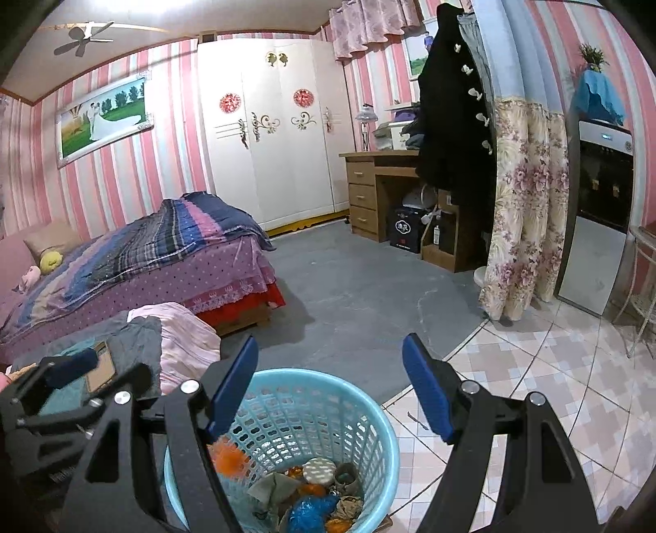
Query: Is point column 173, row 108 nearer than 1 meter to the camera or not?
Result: No.
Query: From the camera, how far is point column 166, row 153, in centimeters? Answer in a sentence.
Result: The estimated depth of point column 166, row 153 from the camera is 212.9 centimeters.
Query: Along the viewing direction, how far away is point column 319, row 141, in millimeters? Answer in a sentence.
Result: The distance between the lens and point column 319, row 141 is 2380 millimeters.
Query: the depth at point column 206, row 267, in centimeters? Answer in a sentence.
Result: The range from the camera to point column 206, row 267 is 92.0 centimeters.
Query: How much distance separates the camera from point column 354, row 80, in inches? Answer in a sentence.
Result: In this image, the depth of point column 354, row 80 is roughly 86.8 inches.
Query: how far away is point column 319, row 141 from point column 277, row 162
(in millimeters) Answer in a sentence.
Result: A string stretched from point column 277, row 162 to point column 319, row 141 would measure 514 millimeters.
